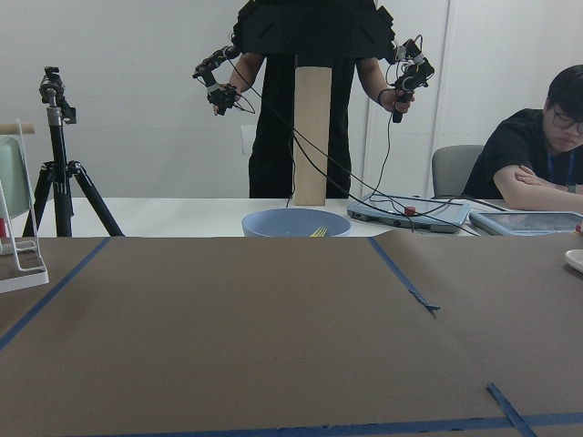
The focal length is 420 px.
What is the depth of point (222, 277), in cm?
51.1
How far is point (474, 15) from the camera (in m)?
2.409
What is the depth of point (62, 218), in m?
0.734
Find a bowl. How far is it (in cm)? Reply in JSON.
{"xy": [284, 222], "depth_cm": 83.1}
